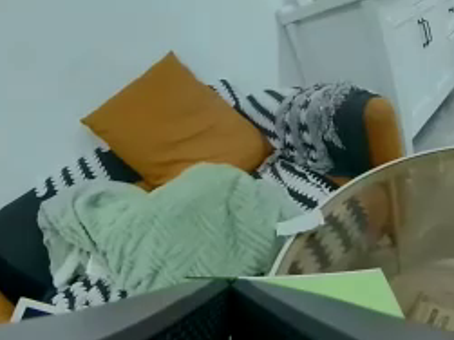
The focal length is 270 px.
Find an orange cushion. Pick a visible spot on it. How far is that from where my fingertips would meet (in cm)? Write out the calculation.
Where the fingertips would meet: at (218, 277), depth ≈ 10.7 cm
Orange cushion: at (163, 123), depth ≈ 82.4 cm
Ahead = object depth - fingertip depth = 82.4 - 10.7 = 71.7 cm
Right of the fingertips ≈ -21.5 cm
Down from the fingertips ≈ -13.4 cm
Distance = sqrt(ahead^2 + right^2 + down^2) = sqrt(71.7^2 + (-21.5)^2 + (-13.4)^2) = 76.0 cm
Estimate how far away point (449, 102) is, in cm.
135.7
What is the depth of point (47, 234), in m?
0.69
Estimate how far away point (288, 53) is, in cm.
123.7
